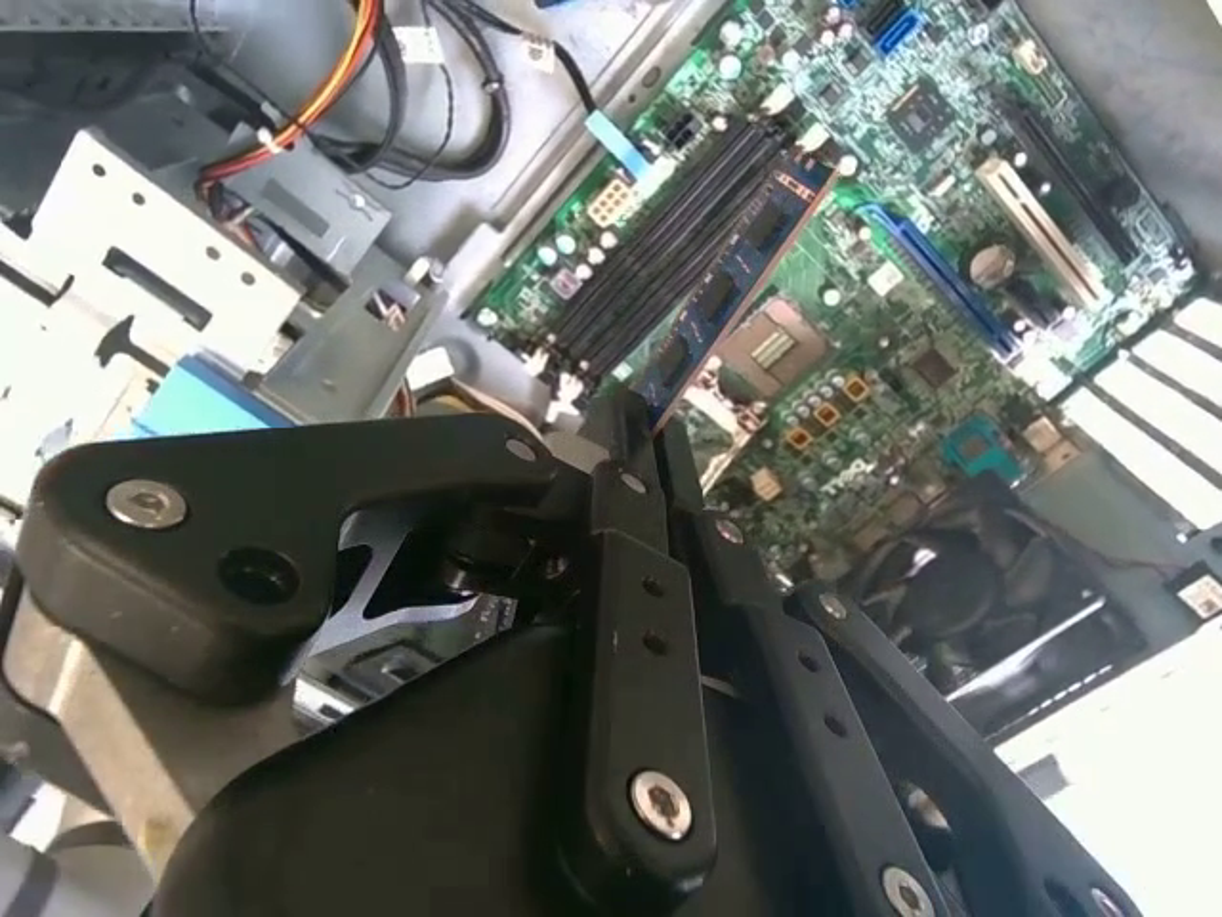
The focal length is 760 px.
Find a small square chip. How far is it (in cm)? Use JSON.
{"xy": [923, 115], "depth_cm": 31.1}
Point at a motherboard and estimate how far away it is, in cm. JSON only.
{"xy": [986, 249], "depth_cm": 33.5}
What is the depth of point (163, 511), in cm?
7.0
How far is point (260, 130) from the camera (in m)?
0.271
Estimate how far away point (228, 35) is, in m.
0.301
